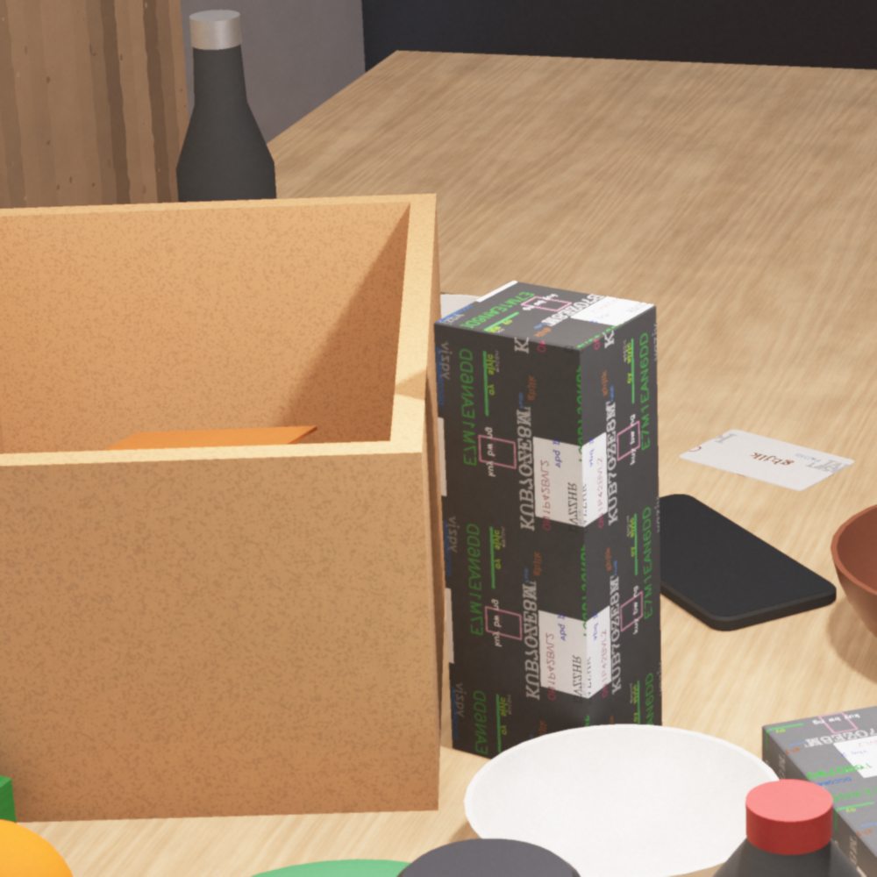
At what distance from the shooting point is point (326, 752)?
1.253 metres

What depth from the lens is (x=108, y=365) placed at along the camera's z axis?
1579mm

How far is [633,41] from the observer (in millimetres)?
4331

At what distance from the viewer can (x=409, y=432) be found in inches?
48.11

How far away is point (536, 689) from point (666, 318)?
2.060 ft

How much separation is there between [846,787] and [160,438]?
1.499 feet

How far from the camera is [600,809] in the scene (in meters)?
1.247

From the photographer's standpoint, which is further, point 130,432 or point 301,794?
point 130,432

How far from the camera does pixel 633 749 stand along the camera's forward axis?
126.1 cm

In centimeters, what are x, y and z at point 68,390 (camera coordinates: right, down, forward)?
(-20.4, -2.6, 158.5)

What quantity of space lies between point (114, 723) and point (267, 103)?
11.333ft

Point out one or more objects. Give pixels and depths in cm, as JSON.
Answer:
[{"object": "card", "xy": [766, 459], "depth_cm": 162.7}, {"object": "bowl", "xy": [621, 799], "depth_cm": 125.1}]

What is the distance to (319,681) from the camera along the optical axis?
4.070 feet

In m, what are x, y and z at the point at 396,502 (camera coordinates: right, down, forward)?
(-0.018, 0.027, 1.209)

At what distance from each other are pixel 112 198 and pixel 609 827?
4.621 feet

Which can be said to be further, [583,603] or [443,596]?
[443,596]

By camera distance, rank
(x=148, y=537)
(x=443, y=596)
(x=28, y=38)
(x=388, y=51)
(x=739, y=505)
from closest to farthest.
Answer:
(x=148, y=537)
(x=443, y=596)
(x=739, y=505)
(x=28, y=38)
(x=388, y=51)

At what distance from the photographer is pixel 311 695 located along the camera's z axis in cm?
124.3
